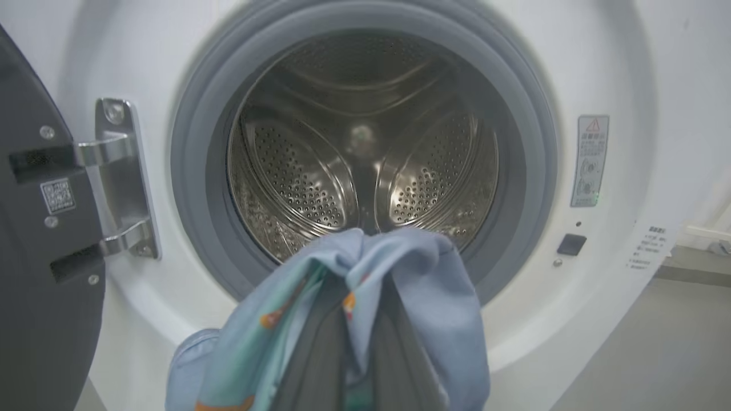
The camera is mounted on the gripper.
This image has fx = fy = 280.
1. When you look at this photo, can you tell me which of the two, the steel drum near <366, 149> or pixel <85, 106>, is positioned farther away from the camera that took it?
steel drum near <366, 149>
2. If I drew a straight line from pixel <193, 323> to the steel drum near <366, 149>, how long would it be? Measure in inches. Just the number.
14.0
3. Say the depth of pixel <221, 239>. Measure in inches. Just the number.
9.8
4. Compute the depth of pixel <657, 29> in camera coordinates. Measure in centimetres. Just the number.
16.9
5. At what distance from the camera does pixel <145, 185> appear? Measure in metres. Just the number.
0.213
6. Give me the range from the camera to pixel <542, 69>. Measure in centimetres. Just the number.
19.1
